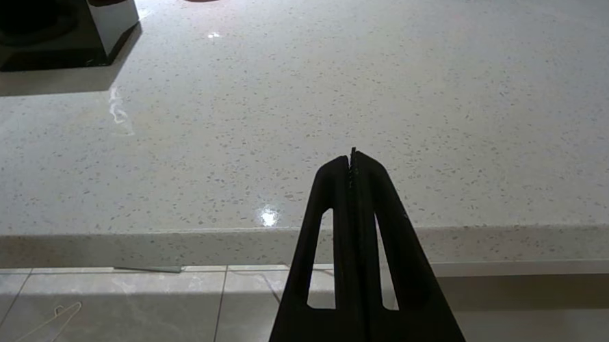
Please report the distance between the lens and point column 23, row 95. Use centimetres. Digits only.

43.7

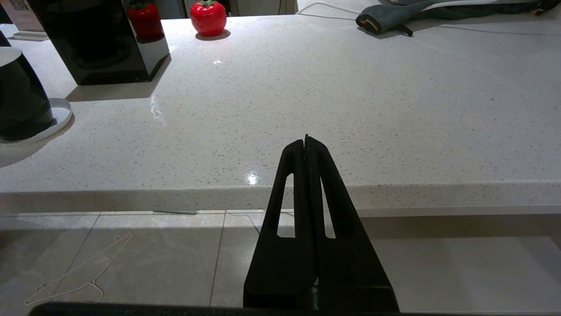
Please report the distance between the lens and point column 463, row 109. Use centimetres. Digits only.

36.4

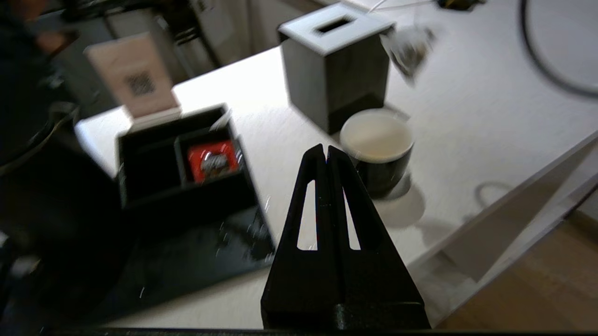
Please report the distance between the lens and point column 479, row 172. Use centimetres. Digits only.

44.0

